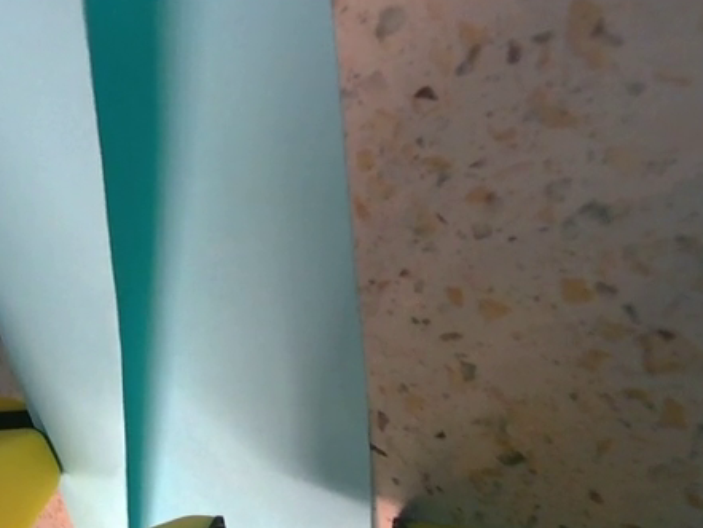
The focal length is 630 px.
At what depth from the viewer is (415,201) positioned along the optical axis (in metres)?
0.071

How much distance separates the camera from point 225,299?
96 mm

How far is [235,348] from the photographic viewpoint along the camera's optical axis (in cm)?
9.9

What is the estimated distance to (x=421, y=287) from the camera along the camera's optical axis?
0.074 meters

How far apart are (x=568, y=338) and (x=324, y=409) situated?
0.039m

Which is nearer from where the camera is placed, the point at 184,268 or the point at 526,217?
the point at 526,217

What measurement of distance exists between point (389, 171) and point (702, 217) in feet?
0.102

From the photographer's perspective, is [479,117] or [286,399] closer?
[479,117]

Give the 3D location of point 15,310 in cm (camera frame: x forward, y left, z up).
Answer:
(13.7, 7.7, -1.0)

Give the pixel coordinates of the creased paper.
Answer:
(254,326)

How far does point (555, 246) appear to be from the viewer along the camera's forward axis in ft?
0.208

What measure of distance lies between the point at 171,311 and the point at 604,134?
0.073m

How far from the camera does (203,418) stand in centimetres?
11.0

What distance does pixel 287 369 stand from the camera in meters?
0.093

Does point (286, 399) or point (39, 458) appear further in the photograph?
point (39, 458)

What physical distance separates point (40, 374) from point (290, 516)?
0.071 metres

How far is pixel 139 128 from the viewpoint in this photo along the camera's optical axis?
0.094 m

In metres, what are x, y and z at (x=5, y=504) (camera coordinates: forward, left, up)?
(0.123, 0.073, -0.051)
